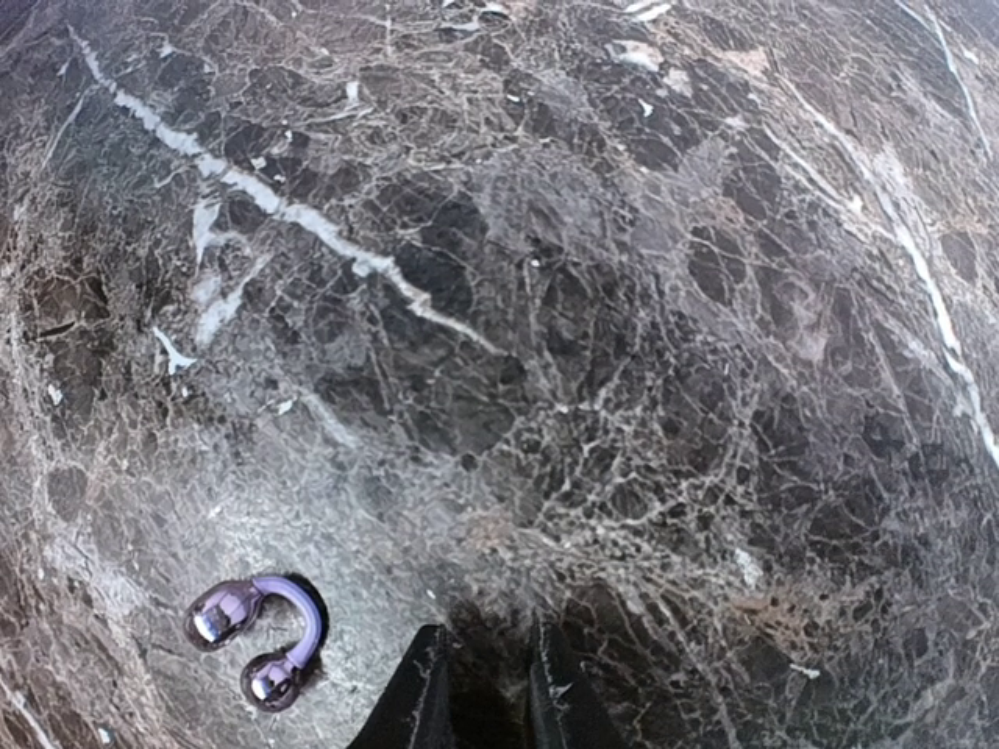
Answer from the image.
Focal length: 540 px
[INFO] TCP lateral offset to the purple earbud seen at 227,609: left 5.1 cm
